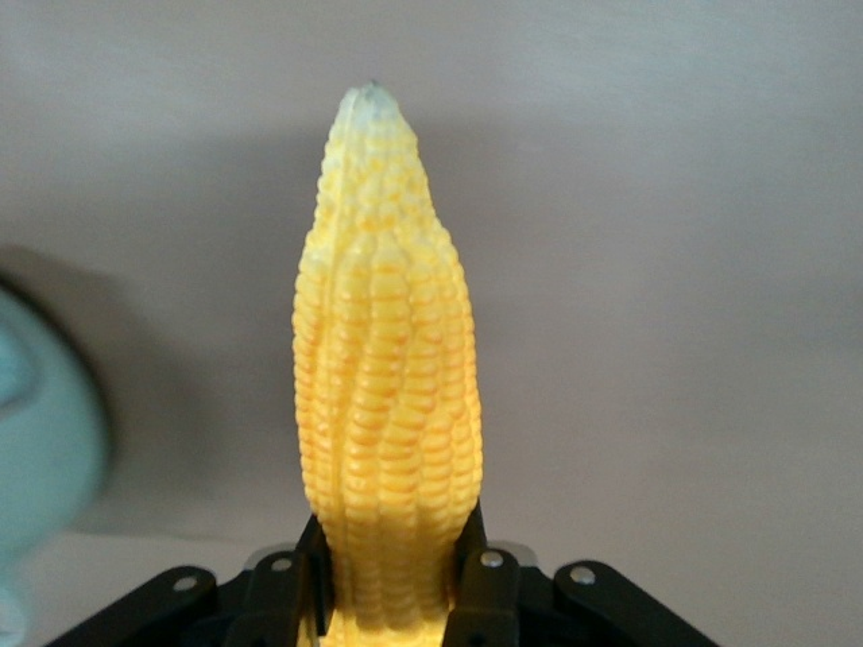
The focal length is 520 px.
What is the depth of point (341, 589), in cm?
13.4
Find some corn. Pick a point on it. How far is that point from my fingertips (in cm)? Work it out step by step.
Where the fingertips would meet: pixel (400, 515), depth ≈ 16.4 cm
Corn: pixel (384, 356), depth ≈ 11.3 cm
Forward = object depth - fingertip depth = 11.3 - 16.4 = -5.1 cm
Right of the fingertips ≈ 0.0 cm
Down from the fingertips ≈ -5.3 cm
Straight-line distance = sqrt(forward^2 + right^2 + down^2) = sqrt((-5.1)^2 + 0.0^2 + (-5.3)^2) = 7.4 cm
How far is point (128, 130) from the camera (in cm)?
31.2
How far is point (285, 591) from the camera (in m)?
0.104
